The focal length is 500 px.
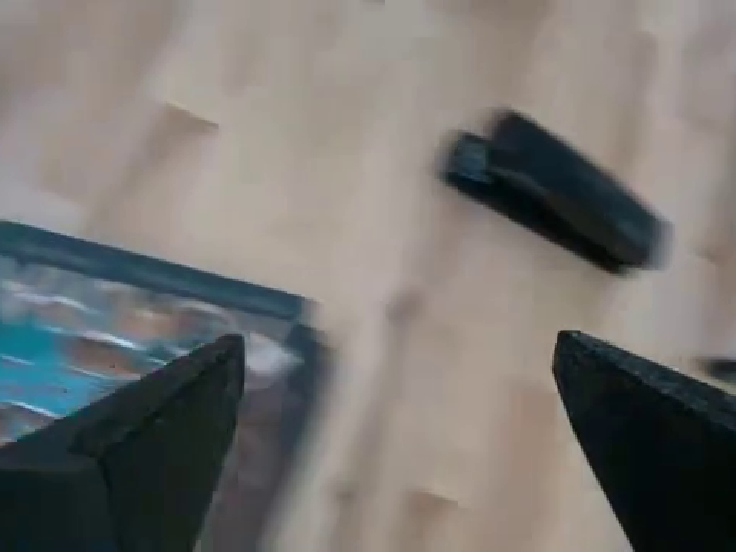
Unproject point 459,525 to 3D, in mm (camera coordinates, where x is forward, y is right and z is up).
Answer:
(267, 49, -134)

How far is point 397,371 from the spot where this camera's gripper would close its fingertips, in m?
0.170

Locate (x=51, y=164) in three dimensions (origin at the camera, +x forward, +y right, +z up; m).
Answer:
(0.246, -0.159, 0.056)

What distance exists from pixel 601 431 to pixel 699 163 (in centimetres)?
36.7

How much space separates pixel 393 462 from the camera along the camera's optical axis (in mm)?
264

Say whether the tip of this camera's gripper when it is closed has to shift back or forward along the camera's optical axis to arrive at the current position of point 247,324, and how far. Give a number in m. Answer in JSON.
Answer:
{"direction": "forward", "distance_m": 0.112}

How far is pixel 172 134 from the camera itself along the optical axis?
0.874 feet

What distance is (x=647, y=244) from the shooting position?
31.5 cm

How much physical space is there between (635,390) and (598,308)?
261 mm

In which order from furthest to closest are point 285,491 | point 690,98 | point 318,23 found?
1. point 690,98
2. point 318,23
3. point 285,491

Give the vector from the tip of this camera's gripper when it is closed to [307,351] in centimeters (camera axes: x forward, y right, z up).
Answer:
(11.8, -3.7, -1.6)

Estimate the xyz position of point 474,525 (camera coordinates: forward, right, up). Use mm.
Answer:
(270, 58, -135)

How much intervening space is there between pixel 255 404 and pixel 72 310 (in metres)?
0.084

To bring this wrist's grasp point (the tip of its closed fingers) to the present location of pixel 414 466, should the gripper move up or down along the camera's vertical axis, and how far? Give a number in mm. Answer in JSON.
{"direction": "down", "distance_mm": 84}

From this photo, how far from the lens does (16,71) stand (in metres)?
0.250

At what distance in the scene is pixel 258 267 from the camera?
265 millimetres

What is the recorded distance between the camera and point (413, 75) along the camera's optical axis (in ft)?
1.043

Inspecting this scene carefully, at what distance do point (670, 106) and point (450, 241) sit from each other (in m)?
0.222

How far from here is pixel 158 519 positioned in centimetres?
7.1

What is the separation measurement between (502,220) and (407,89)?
0.334ft

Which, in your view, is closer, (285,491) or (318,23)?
(285,491)

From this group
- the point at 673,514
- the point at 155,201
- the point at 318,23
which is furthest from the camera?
the point at 318,23

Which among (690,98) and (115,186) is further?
(690,98)

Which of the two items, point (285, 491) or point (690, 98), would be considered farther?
point (690, 98)

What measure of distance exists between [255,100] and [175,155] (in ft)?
0.185

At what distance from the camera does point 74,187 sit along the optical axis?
24.7 cm

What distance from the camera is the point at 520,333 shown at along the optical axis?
30.2 centimetres
